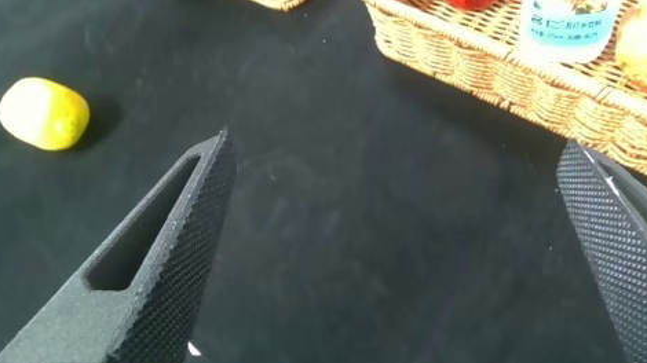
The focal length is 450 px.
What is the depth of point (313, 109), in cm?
36.7
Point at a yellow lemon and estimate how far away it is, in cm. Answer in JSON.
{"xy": [43, 113], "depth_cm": 39.8}
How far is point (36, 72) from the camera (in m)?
0.49
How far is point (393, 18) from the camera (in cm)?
31.0
